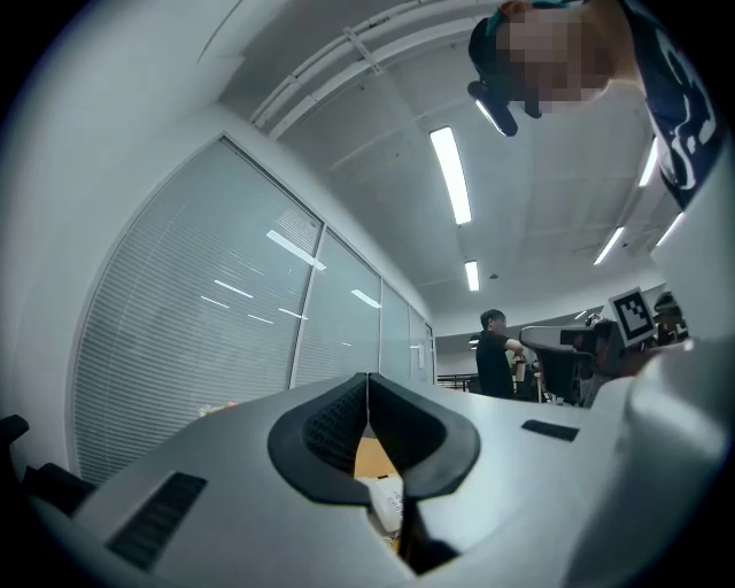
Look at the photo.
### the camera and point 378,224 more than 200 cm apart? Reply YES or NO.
YES.

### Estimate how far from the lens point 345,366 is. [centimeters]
139.8 cm.

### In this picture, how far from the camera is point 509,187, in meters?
2.070 m.

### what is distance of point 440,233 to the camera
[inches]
121.8 in.

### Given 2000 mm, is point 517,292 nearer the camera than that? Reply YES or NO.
NO.

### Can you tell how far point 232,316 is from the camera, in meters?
0.752 m.

